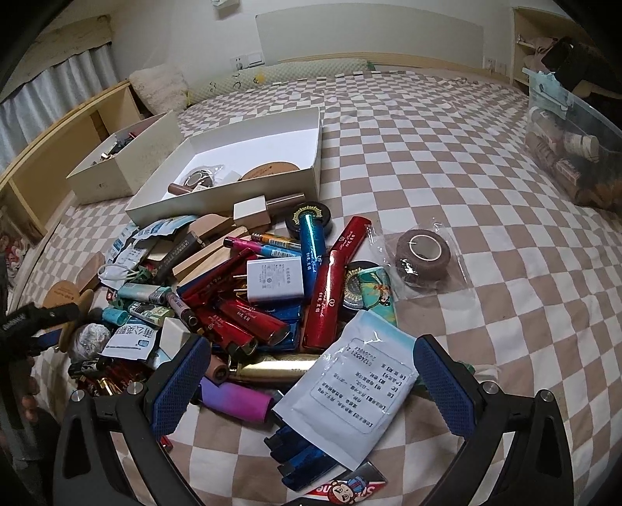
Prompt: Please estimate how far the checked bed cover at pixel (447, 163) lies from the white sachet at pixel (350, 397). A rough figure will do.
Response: Approximately 35 centimeters

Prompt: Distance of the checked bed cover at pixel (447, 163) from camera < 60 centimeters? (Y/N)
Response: Y

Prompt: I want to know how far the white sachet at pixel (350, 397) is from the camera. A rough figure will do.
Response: Approximately 13 centimeters

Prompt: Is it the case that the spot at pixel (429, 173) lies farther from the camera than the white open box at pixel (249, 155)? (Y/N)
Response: N

